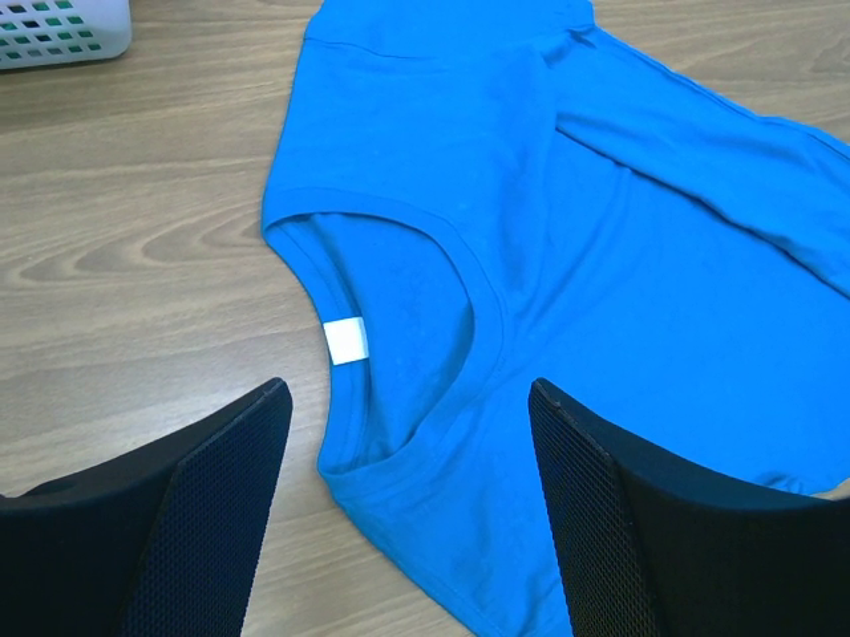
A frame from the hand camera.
[request] What about the white lattice basket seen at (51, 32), within 20 centimeters of the jaw tips?
[reply] No.
